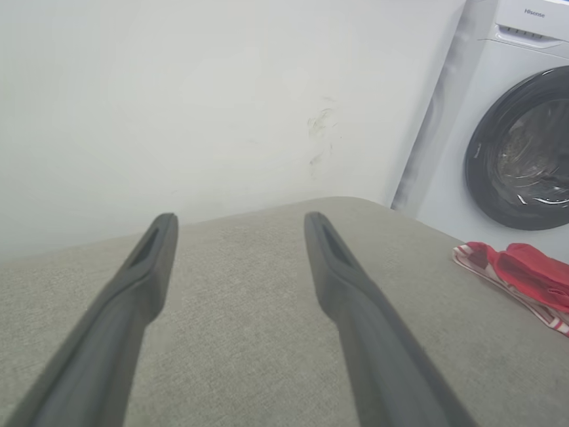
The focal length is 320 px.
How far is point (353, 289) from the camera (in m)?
0.074
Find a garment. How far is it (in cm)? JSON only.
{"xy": [549, 288], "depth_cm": 34.0}
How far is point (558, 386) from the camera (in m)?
0.258
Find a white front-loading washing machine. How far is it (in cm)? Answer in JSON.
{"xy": [544, 124], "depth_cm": 89.1}
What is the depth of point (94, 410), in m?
0.053
